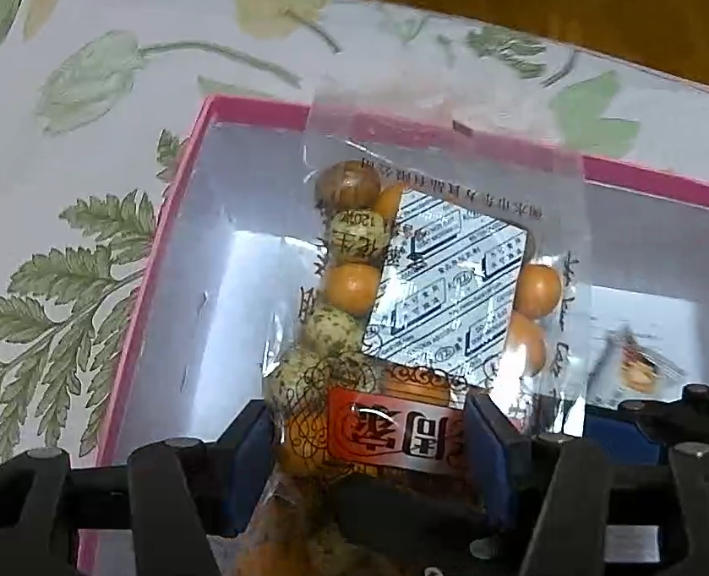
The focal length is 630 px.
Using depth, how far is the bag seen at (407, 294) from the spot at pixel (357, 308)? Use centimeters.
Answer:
1.4 centimeters.
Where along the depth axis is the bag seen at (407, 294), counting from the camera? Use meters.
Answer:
0.163 meters.
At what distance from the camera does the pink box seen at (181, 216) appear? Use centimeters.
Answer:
23.2 centimeters.
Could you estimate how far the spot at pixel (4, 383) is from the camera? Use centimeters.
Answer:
29.5 centimeters.
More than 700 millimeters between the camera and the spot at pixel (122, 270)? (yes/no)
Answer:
No.
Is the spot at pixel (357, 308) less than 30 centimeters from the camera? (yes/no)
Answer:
Yes.
